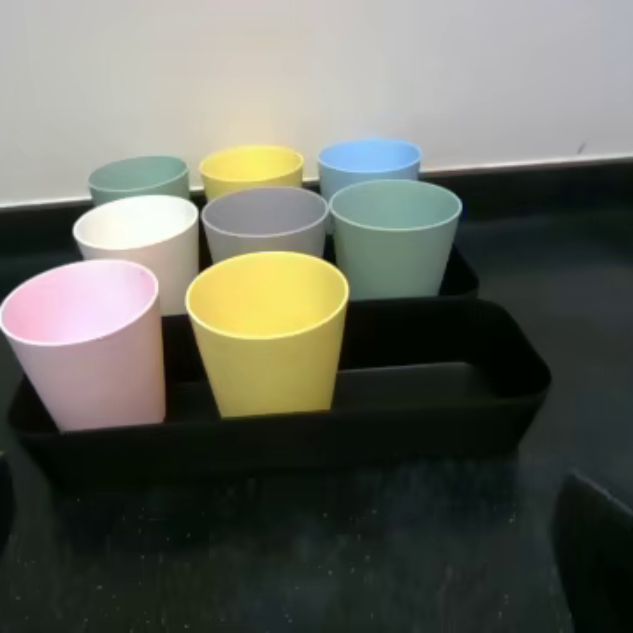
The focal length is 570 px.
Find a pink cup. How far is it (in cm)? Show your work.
Position in the image: (80, 313)
Opposite edges: (74, 264), (88, 428)
Size in the image = sqrt((88 - 74)^2 + (428 - 264)^2) = 165 px
Real size ≈ 7.9 cm
Distance from the camera = focal length * real size / size in the image = 570 * 7.9 / 165 = 27.3 cm
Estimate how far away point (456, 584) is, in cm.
22.7
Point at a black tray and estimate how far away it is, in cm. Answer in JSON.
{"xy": [443, 380], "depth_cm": 32.7}
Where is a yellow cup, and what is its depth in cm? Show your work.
Position in the image: (268, 298)
Opposite edges: (263, 252), (275, 411)
Size in the image = sqrt((275 - 263)^2 + (411 - 252)^2) = 159 px
Real size ≈ 7.8 cm
Distance from the camera = focal length * real size / size in the image = 570 * 7.8 / 159 = 28.0 cm
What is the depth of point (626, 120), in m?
0.470
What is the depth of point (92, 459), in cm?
26.5
